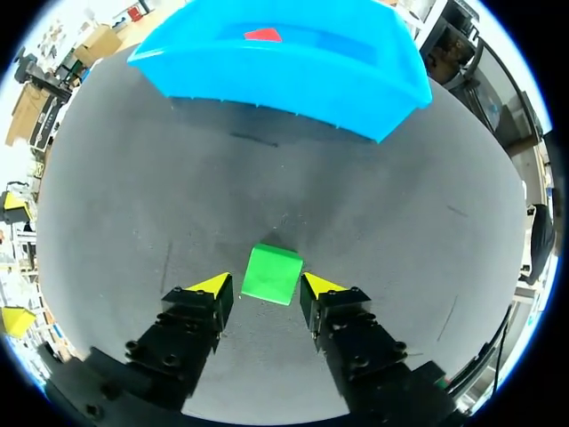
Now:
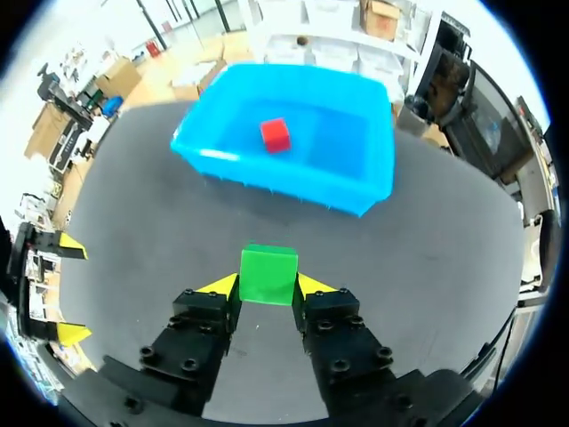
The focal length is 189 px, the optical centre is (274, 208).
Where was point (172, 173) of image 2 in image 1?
[138, 106]
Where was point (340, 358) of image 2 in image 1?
on the gripper
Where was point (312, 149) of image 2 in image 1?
hidden
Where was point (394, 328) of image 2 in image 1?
[414, 294]
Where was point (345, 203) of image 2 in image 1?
[361, 119]
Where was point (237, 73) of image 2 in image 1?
out of view
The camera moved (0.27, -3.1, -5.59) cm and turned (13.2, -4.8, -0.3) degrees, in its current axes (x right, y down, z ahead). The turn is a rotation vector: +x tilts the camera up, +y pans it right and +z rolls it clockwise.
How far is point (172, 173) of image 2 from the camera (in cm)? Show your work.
Same point in image 1: (138, 106)
Lens distortion: too large to triangulate
Depth by eye: about 25.4 cm
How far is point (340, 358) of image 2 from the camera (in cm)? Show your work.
Same point in image 1: it moves with the camera, so can't triangulate
Depth by eye: about 4.7 cm
